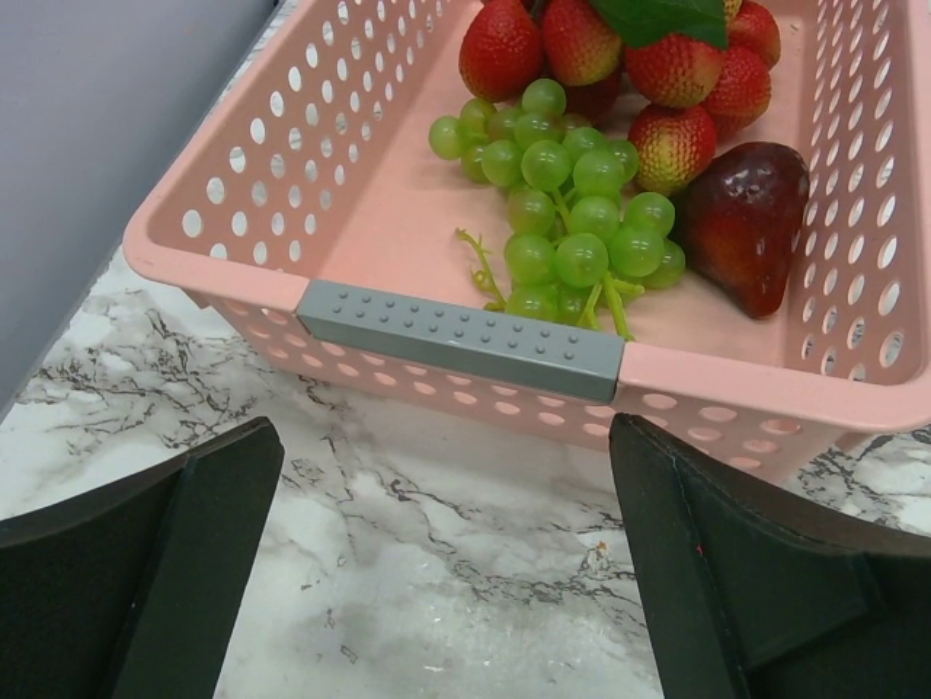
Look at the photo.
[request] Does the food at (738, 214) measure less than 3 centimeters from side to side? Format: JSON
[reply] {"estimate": false}
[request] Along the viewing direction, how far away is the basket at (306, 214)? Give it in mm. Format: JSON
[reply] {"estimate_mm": 236}
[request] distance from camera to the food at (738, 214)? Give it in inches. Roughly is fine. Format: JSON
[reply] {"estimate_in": 8}
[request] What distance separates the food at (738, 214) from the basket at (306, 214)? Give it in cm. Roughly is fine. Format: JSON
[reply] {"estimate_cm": 17}
